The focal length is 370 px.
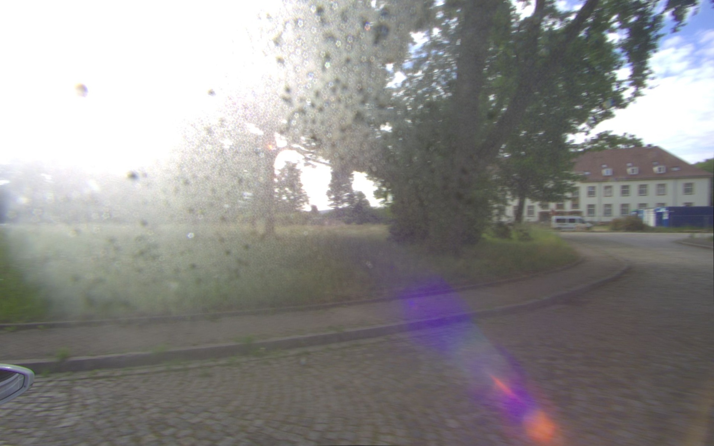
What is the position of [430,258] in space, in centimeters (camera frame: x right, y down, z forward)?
(205, 77, 1019)

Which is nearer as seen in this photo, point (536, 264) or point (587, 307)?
point (587, 307)

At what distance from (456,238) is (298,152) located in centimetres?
1276

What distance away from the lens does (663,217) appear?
4929 cm

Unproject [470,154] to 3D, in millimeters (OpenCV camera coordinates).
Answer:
(3585, -2294, 11583)

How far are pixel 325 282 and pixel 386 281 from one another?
138cm

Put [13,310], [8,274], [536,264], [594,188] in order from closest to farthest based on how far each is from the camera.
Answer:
[13,310], [8,274], [536,264], [594,188]

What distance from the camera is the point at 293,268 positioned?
355 inches

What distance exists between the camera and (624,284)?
371 inches

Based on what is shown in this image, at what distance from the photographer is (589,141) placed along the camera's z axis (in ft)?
109

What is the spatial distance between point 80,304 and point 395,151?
9.75m

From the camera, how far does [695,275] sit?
10.5 metres

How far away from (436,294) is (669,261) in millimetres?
12528

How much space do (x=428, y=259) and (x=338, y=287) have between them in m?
3.29

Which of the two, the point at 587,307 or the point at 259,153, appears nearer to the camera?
the point at 587,307

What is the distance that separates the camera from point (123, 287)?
20.9 ft

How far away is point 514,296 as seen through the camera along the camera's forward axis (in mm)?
7410

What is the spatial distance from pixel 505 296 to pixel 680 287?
4.62m

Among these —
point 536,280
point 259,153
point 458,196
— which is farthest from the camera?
point 259,153

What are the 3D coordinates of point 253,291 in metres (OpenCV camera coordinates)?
(-1.87, 1.07, 6.55)

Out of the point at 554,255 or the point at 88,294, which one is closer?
the point at 88,294

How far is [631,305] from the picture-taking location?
6971mm

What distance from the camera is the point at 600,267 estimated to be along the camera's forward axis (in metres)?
11.9
